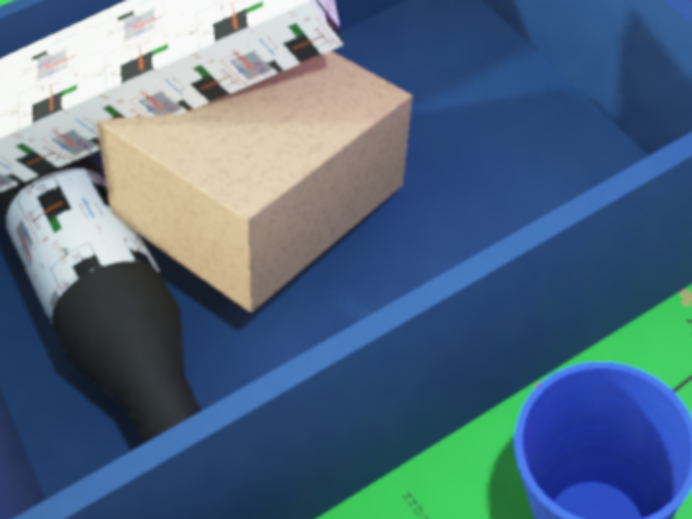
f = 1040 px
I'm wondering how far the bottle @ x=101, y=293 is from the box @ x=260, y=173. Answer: That's roughly 10.2 cm.
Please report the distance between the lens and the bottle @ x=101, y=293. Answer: The camera is 52.3 cm from the bottle @ x=101, y=293.
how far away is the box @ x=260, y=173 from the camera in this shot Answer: The camera is 49.5 cm from the box @ x=260, y=173.
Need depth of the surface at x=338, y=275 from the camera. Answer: Around 58.3 cm.
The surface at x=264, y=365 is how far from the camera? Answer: Somewhere near 55.7 cm.
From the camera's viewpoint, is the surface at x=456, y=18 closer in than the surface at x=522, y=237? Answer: Nope
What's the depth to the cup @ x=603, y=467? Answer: The cup @ x=603, y=467 sits about 48.2 cm away.
